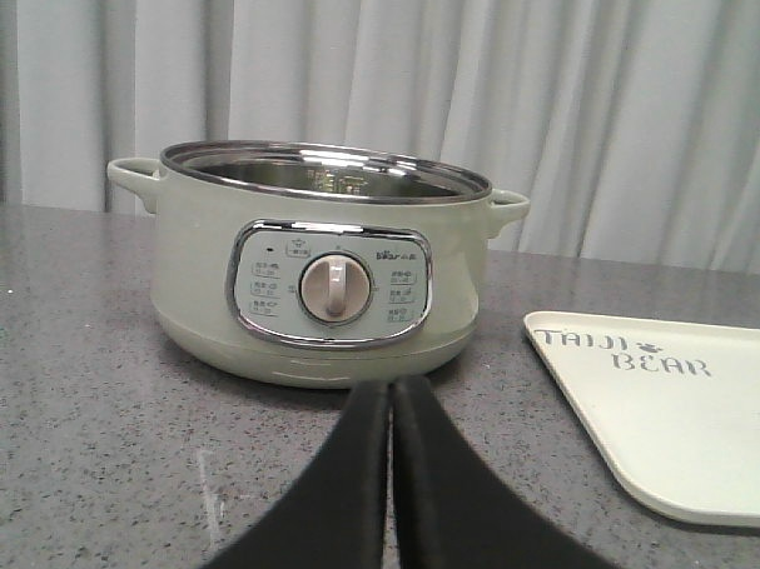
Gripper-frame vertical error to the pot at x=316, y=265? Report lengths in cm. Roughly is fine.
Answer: 6 centimeters down
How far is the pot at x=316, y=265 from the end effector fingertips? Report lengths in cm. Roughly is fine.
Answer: About 23 centimeters
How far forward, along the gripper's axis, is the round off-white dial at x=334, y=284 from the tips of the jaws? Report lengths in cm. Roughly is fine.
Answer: About 21 centimeters
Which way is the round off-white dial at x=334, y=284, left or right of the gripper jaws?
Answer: Left
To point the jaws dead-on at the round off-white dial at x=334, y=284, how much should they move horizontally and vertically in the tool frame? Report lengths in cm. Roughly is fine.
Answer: 2 centimeters to the left / 6 centimeters down
